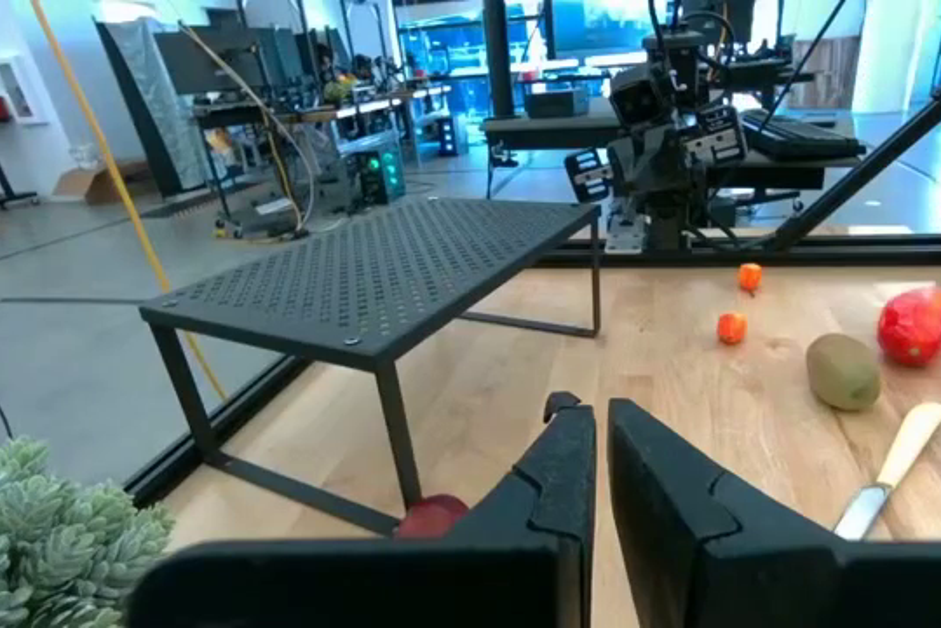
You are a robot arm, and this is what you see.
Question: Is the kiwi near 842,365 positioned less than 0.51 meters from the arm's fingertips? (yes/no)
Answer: Yes

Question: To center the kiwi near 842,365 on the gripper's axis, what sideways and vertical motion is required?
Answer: Right: 0.222 meters, then down: 0.127 meters

